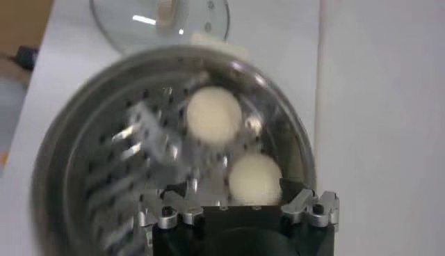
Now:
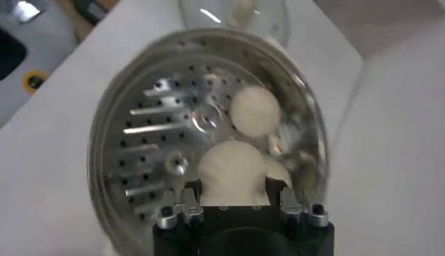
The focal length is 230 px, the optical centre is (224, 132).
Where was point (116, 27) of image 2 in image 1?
[47, 84]
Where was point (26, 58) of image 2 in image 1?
out of view
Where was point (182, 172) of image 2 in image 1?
hidden
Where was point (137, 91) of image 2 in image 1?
[81, 155]
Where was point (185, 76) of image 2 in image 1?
[125, 114]
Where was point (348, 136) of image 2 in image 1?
[329, 83]
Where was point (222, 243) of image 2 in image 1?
on the gripper
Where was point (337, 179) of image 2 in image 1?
[334, 132]
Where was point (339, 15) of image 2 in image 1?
out of view
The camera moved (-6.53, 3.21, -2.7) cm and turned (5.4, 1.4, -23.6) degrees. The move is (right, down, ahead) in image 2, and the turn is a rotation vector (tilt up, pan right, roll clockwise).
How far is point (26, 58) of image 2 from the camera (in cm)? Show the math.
In image 1: out of view, so can't triangulate
Depth ≈ 77.3 cm
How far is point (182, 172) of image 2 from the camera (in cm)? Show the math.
In image 1: hidden, so can't triangulate
Depth ≈ 30.6 cm
